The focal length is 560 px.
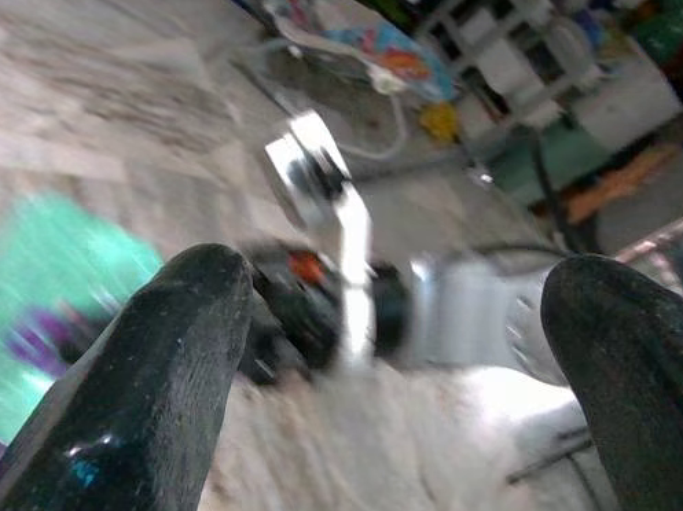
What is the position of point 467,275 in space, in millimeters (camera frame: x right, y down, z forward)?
(70, 11, 305)

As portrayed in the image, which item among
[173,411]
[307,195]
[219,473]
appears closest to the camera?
[173,411]

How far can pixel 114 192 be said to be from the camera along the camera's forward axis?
41.75 inches

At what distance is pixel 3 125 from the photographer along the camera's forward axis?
0.961 m

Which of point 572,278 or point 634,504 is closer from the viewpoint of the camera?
point 634,504

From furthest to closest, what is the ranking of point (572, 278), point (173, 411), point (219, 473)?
point (219, 473) > point (572, 278) > point (173, 411)

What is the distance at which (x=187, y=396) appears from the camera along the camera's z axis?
0.226 feet

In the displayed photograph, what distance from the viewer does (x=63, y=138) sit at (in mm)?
1038

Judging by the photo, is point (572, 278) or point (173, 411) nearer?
point (173, 411)

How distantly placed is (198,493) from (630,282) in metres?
0.071

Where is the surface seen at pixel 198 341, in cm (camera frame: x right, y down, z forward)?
(-1.8, 1.1, 7.3)

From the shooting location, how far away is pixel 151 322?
0.068m

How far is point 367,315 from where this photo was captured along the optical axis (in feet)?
0.934

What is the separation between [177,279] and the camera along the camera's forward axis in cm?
8.0

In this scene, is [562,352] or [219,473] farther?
[219,473]

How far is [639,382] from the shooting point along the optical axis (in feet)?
0.236

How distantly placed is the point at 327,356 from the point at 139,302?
0.218 meters

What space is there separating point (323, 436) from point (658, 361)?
111.5 cm

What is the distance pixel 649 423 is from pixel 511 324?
0.237 m

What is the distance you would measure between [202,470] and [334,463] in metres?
1.100

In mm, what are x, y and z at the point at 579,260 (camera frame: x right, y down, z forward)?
(43, 1, 99)

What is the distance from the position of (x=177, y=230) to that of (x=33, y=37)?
478mm

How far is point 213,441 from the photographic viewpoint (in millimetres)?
86
